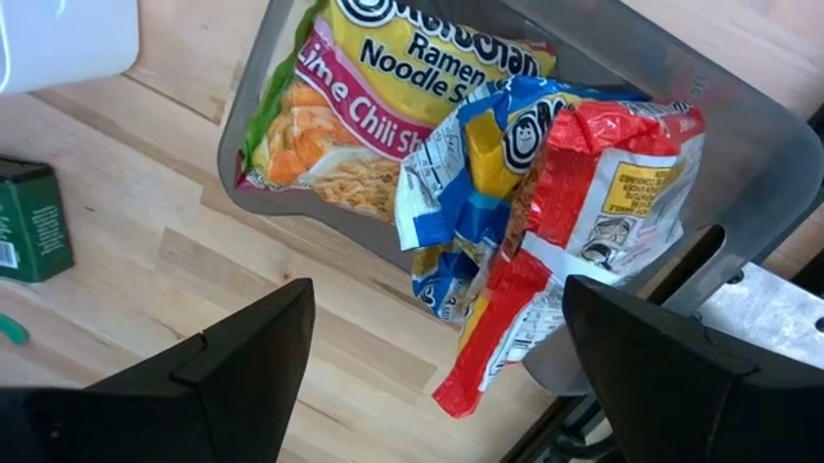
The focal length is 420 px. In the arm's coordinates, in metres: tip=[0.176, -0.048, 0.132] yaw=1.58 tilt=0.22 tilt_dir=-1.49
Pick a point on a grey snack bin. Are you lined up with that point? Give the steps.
Grey snack bin: pixel (762, 165)
Spot straight below the gripper: (465, 240)
Error right in the picture: about 0.136 m
Error up in the picture: about 0.012 m
Picture right, in the arm's axes = (cos(yaw), sin(yaw)) = (cos(1.58), sin(1.58)) = (-0.009, 1.000)
Picture up, in the arm's axes = (-sin(yaw), cos(yaw)) = (-1.000, -0.009)
Move = error right * picture right + error up * picture up = 0.136 * (-0.009, 1.000) + 0.012 * (-1.000, -0.009) = (-0.013, 0.136) m
Goal = tip + move = (0.176, -0.048) + (-0.013, 0.136) = (0.163, 0.088) m
Length of the move = sqrt((-0.013)^2 + 0.136^2) = 0.137 m
Lined up (within 0.02 m)? 0.137 >= 0.02, so no
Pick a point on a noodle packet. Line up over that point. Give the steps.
Noodle packet: pixel (384, 64)
Spot straight below the gripper: (465, 240)
Error right in the picture: about -0.034 m
Error up in the picture: about 0.057 m
Picture right, in the arm's axes = (cos(yaw), sin(yaw)) = (cos(1.58), sin(1.58)) = (-0.009, 1.000)
Picture up, in the arm's axes = (-sin(yaw), cos(yaw)) = (-1.000, -0.009)
Move = error right * picture right + error up * picture up = -0.034 * (-0.009, 1.000) + 0.057 * (-1.000, -0.009) = (-0.057, -0.035) m
Goal = tip + move = (0.176, -0.048) + (-0.057, -0.035) = (0.119, -0.083) m
Length of the move = sqrt((-0.057)^2 + (-0.035)^2) = 0.067 m
Lined up before moving (within 0.02 m)? 0.067 >= 0.02, so no
